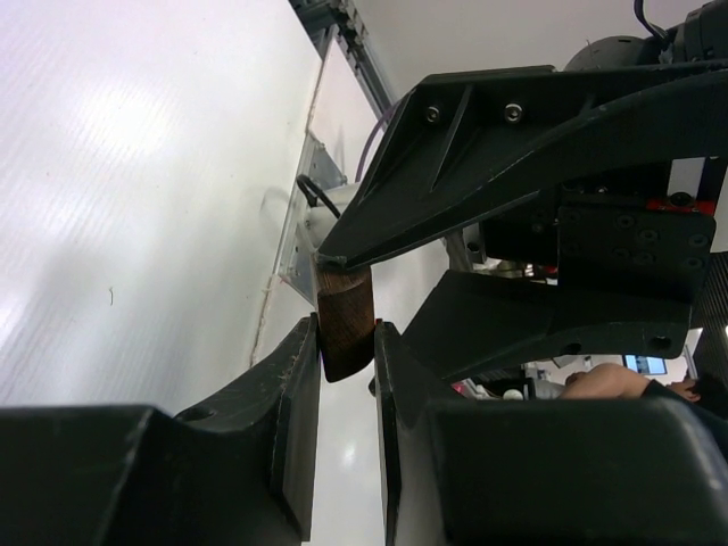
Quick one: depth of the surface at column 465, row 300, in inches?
7.8
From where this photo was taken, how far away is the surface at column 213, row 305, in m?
0.361
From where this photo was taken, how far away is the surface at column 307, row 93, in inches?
22.3
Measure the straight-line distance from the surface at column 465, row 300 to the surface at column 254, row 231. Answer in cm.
27.9
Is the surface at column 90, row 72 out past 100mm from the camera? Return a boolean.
True
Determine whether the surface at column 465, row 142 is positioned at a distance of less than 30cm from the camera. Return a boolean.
True
